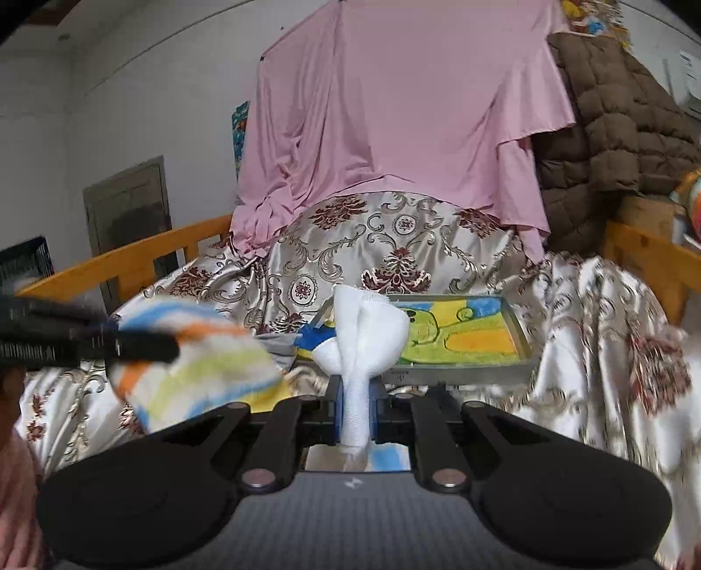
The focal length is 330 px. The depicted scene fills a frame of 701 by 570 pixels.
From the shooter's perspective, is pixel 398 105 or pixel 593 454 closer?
pixel 593 454

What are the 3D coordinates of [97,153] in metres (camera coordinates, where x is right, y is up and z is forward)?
(-1.676, 0.984, 1.440)

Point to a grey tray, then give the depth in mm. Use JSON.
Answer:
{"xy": [517, 342], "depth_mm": 472}

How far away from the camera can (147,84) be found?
121.2 centimetres

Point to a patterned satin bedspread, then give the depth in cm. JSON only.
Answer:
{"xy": [394, 245], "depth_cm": 74.0}

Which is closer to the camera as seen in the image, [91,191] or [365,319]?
[365,319]

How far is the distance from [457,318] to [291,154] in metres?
0.96

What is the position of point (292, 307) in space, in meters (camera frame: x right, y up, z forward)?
(-0.130, -0.005, 0.670)

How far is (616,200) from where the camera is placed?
55.2cm

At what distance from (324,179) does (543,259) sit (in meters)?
0.82

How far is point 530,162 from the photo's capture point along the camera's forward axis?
2.338 feet

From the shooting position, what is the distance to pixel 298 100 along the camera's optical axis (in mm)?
1097

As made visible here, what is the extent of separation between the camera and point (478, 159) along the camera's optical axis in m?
0.98

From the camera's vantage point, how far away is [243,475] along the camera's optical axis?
5.6cm

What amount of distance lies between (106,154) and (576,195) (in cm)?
235.0

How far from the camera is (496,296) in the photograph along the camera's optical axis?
60.6 cm

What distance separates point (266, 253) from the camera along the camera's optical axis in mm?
889

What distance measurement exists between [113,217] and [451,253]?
2.01 metres

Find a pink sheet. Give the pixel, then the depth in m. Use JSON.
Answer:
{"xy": [394, 109], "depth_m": 1.008}

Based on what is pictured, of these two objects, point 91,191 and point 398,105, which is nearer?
point 398,105

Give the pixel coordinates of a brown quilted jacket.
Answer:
[614, 131]
